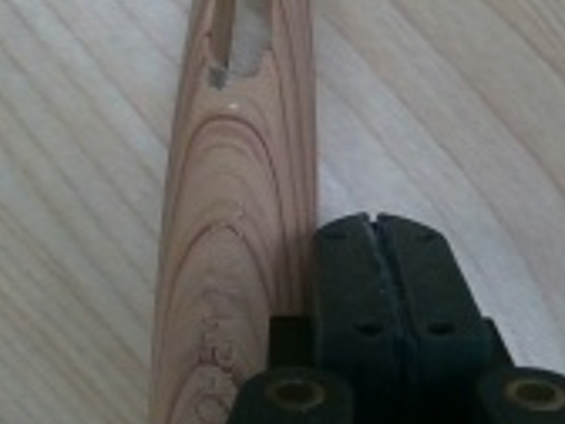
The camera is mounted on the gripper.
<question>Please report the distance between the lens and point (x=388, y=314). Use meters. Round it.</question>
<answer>0.08</answer>
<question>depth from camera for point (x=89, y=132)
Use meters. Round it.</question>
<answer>0.12</answer>
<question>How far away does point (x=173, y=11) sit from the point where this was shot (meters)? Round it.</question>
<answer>0.12</answer>
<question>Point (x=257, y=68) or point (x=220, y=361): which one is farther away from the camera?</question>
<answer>point (x=257, y=68)</answer>
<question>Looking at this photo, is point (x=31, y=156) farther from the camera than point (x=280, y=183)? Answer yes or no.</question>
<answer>Yes</answer>
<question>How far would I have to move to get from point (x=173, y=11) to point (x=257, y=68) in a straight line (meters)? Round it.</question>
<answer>0.02</answer>
